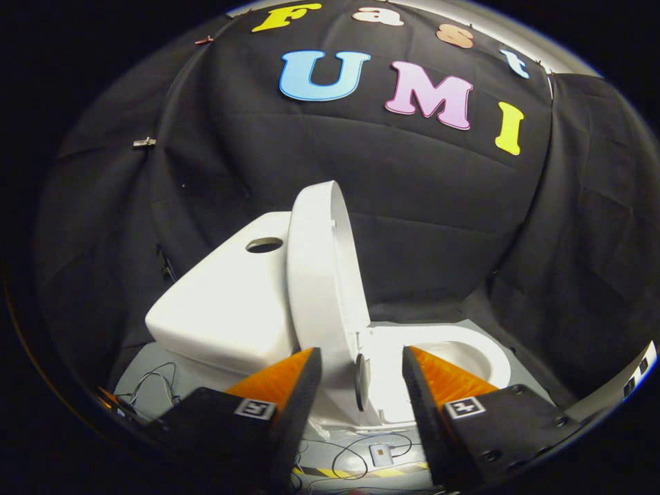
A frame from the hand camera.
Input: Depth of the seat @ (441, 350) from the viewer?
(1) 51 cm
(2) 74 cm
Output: 1
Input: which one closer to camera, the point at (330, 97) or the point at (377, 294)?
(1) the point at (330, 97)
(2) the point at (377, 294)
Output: 1
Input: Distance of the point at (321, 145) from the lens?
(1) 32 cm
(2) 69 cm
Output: 2
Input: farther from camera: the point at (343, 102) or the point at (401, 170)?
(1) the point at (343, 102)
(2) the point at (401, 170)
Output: 2
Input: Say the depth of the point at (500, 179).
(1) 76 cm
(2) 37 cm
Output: 1
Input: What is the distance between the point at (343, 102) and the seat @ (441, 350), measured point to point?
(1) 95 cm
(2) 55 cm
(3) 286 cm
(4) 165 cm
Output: 1
